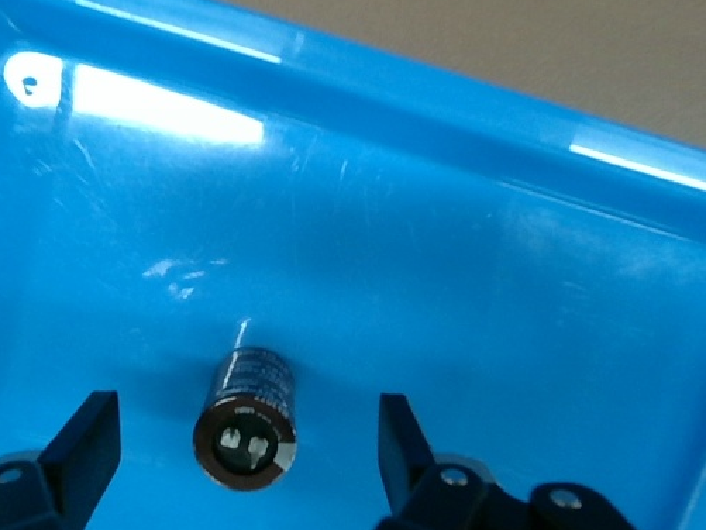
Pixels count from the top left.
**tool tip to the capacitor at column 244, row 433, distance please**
Roughly 8 mm.

